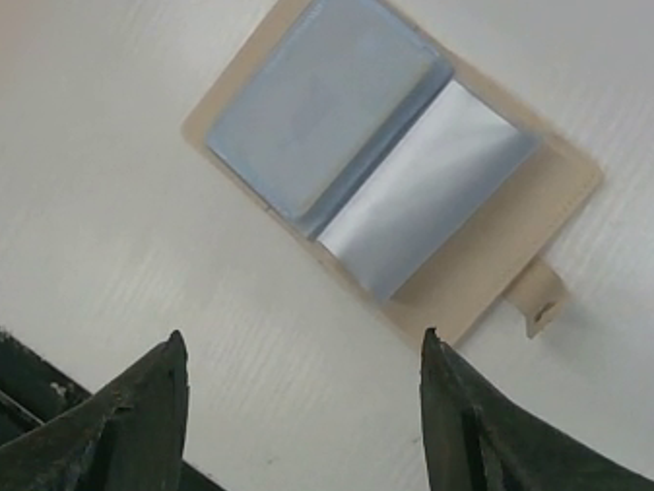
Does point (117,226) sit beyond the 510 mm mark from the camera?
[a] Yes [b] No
b
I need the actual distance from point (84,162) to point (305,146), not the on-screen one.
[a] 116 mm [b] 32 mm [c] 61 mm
a
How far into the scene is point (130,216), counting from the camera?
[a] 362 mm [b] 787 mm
a
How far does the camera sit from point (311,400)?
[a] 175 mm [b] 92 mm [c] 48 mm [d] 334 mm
d
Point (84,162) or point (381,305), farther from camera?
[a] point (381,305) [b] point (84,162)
b
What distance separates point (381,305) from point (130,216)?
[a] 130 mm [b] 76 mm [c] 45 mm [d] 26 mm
a
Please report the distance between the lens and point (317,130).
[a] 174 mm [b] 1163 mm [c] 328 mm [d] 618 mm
c
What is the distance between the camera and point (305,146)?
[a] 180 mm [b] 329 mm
b
